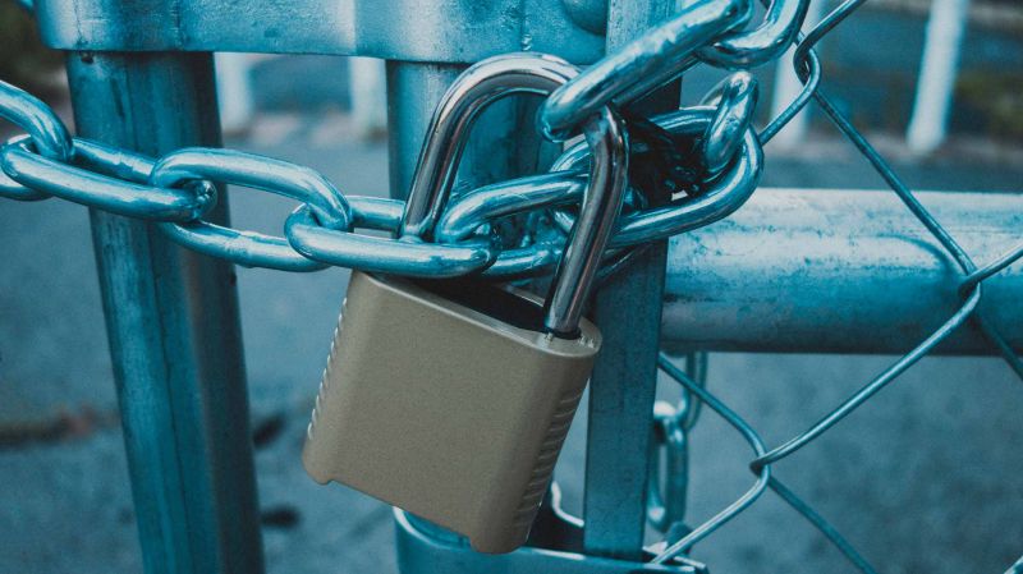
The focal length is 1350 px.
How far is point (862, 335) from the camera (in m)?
0.336
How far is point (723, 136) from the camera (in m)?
0.270
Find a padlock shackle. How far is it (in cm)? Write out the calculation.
Location: (595, 193)
Endpoints: (459, 76), (595, 275)
Span in pixels = √((595 − 459)² + (275 − 76)²) = 241 px
True span ≈ 4.9 cm
Depth = focal length × true span / span in pixels = 1350 × 4.9 / 241 = 27.4 cm
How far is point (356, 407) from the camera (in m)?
0.294
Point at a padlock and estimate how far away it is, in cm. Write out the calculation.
Location: (467, 349)
Endpoints: (417, 514), (559, 62)
Span in pixels = √((559 − 417)² + (514 − 62)²) = 474 px
True span ≈ 10.1 cm
Depth = focal length × true span / span in pixels = 1350 × 10.1 / 474 = 28.8 cm
